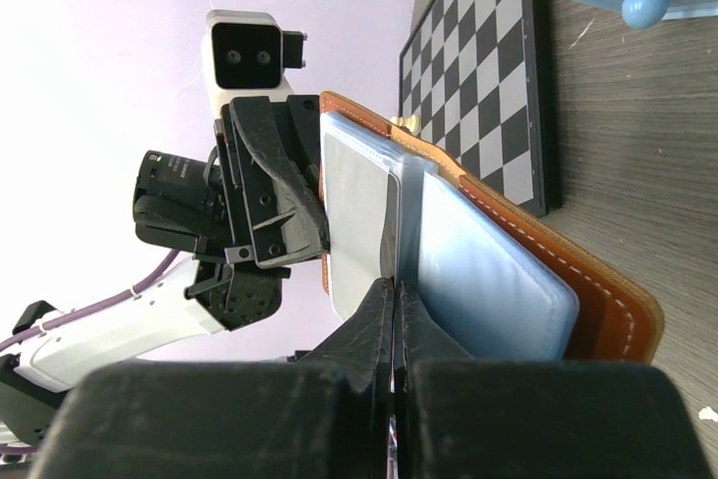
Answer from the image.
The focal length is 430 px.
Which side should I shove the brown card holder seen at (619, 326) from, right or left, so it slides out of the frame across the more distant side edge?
right
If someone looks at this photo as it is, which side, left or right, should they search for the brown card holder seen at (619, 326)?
right
